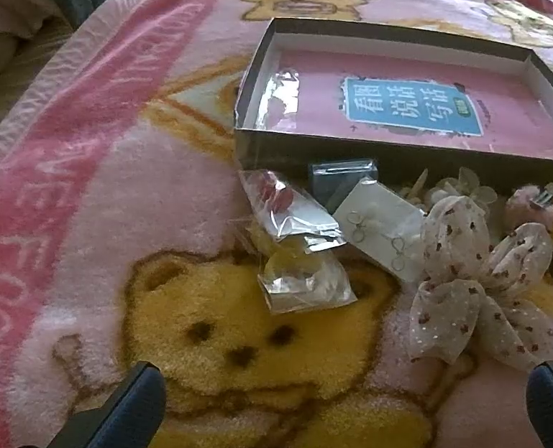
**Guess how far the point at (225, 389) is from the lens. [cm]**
Around 20.3 centimeters.

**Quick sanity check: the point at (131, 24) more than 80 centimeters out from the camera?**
no

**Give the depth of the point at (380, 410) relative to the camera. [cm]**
19.2 centimeters.

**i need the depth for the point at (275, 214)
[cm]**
Its depth is about 24.8 centimeters.

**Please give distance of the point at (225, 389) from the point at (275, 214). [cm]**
9.9 centimeters

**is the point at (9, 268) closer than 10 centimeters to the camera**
no

